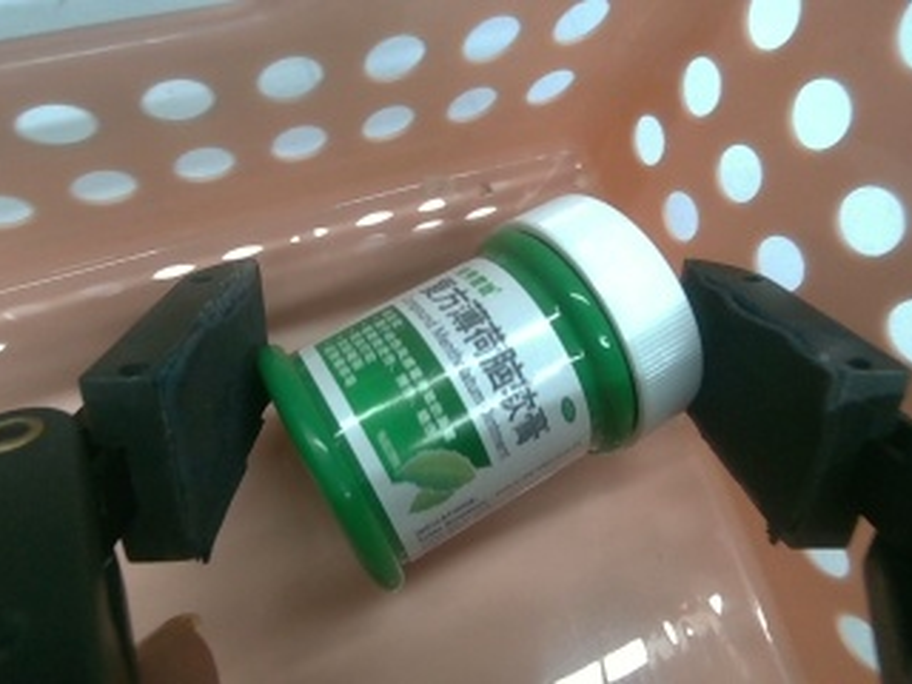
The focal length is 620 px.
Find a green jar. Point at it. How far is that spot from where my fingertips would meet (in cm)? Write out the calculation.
Where the fingertips would meet: pixel (467, 315), depth ~ 10.8 cm
Green jar: pixel (483, 377), depth ~ 7.4 cm
Ahead = object depth - fingertip depth = 7.4 - 10.8 = -3.4 cm
Right of the fingertips ~ 0.0 cm
Down from the fingertips ~ 0.9 cm
Total distance = sqrt(ahead**2 + right**2 + down**2) = sqrt((-3.4)**2 + 0.0**2 + 0.9**2) = 3.5 cm
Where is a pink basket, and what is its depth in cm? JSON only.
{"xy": [833, 129], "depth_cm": 7.8}
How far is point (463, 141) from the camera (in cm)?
11.5
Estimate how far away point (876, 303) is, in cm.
7.9
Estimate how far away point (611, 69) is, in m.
0.11
